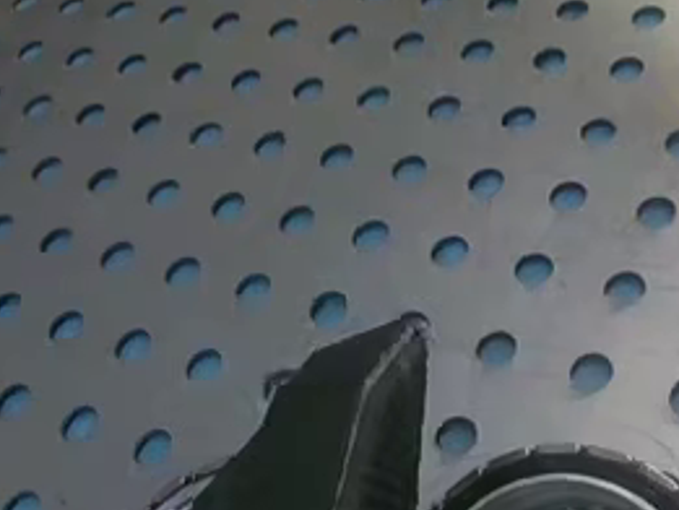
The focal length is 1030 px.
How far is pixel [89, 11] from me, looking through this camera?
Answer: ~0.24 m
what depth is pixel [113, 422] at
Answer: ~0.16 m
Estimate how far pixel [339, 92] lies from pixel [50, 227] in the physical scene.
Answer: ~0.06 m
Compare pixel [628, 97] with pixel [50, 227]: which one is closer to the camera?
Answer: pixel [628, 97]
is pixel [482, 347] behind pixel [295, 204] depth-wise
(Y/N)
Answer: N
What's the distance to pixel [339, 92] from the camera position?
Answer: ~0.19 m
